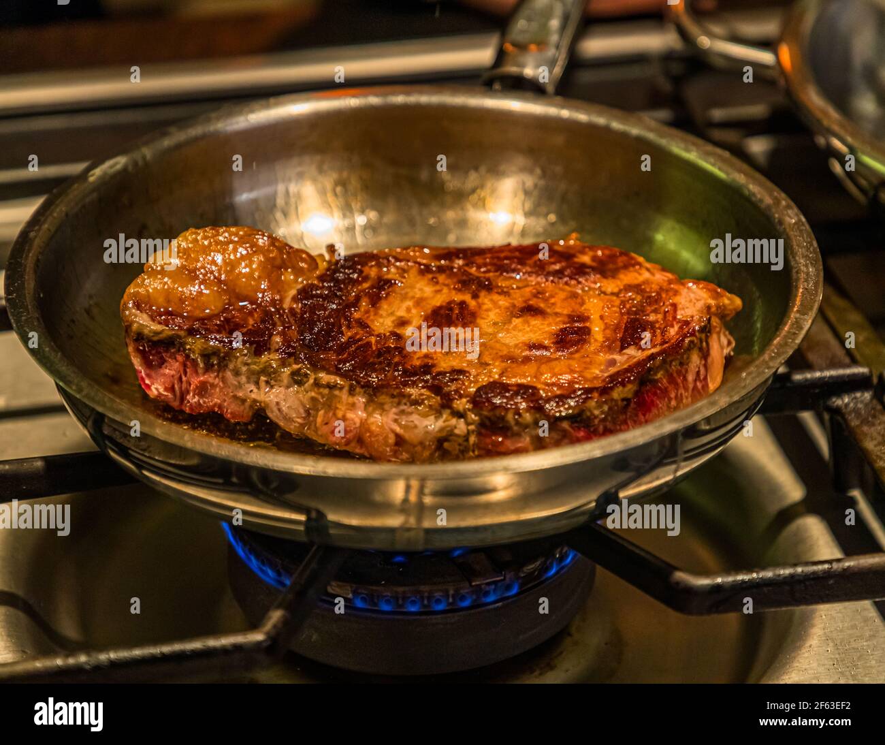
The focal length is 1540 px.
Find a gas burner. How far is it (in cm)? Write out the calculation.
Position in the image: (419, 603)
Edges: (235, 594), (581, 605)
Size in the image = √((581 − 235)² + (605 − 594)²) = 346 px
Physical size ≈ 11.3 cm
Depth = focal length × physical size / size in the image = 1540 × 11.3 / 346 = 50.3 cm
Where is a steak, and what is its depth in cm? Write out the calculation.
Position in the image: (425, 342)
Edges: (124, 325), (726, 351)
Size in the image = √((726 − 124)² + (351 − 325)²) = 603 px
Physical size ≈ 19.6 cm
Depth = focal length × physical size / size in the image = 1540 × 19.6 / 603 = 50.1 cm
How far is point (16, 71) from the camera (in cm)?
72.8
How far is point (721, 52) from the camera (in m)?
0.663
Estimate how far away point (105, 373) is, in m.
0.530
